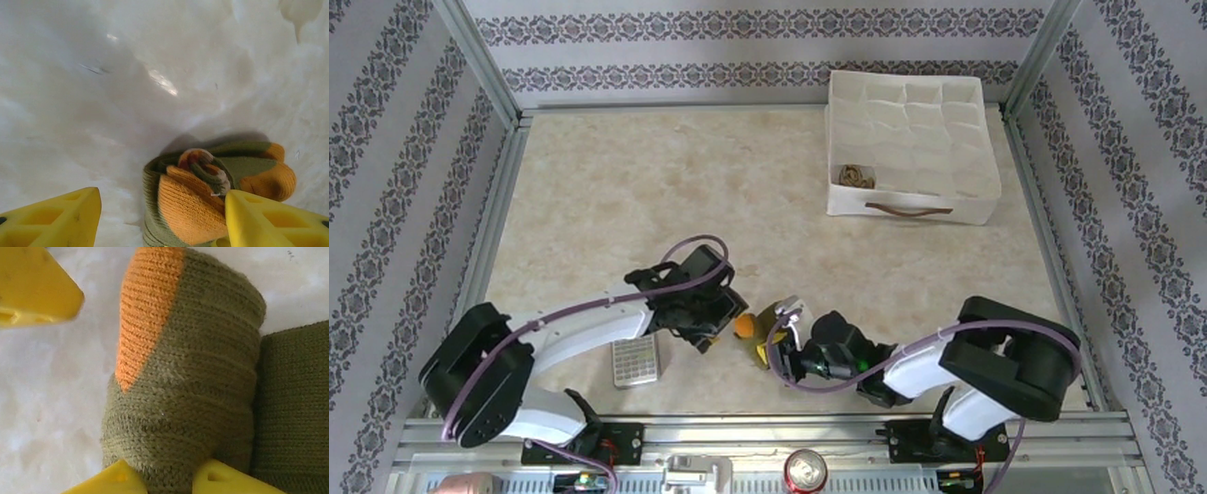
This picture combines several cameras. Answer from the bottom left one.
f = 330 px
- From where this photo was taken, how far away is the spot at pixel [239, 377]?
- It's about 89 mm away.
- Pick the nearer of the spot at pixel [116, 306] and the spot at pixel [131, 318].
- The spot at pixel [131, 318] is in front.
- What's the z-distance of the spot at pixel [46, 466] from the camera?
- 148 mm, roughly.
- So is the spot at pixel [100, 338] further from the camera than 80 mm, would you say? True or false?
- True
